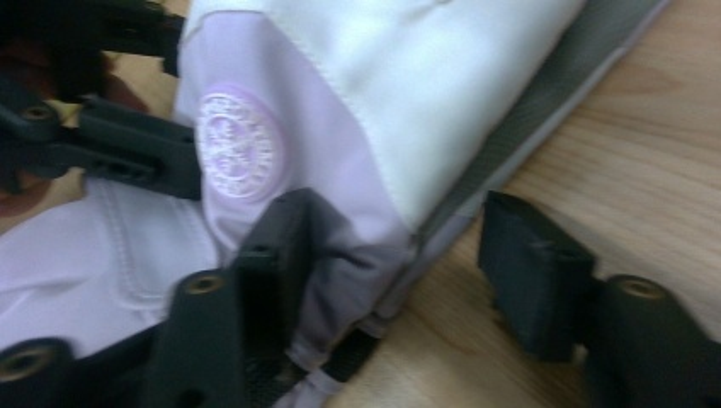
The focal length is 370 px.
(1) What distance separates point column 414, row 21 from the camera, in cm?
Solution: Maybe 8.5cm.
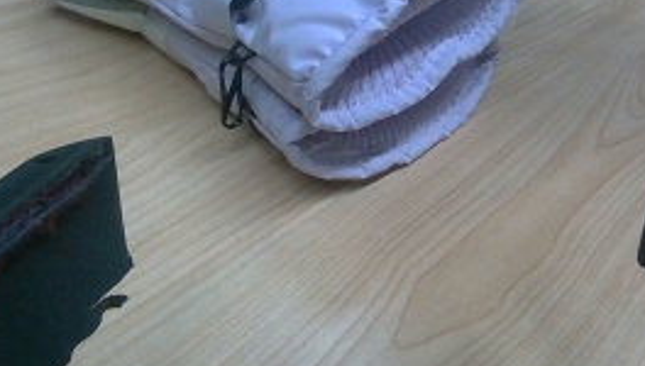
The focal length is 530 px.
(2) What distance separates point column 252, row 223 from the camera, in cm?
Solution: Maybe 17.9cm.
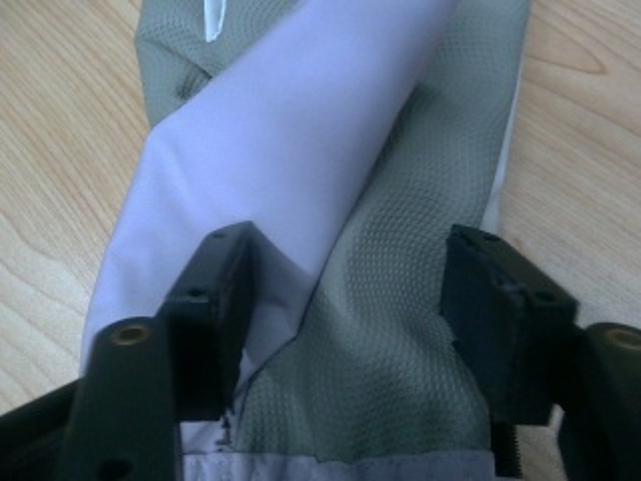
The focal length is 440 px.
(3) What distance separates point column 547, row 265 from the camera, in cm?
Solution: Maybe 12.0cm.
